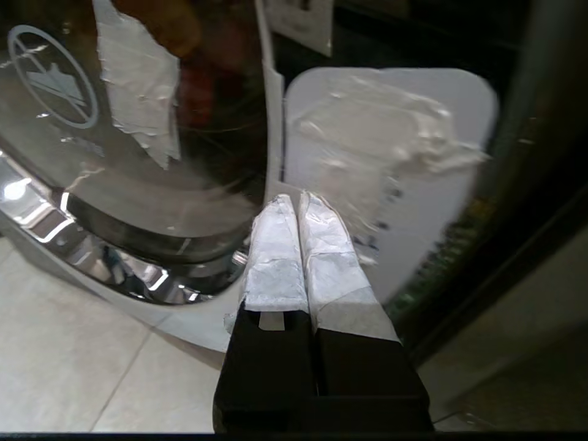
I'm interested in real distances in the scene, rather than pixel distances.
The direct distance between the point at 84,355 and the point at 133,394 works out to eleven centimetres.
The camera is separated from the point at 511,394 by forty-four centimetres.
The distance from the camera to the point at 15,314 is sixty-seven centimetres.
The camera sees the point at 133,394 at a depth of sixty-two centimetres.
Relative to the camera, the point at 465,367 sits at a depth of forty-six centimetres.
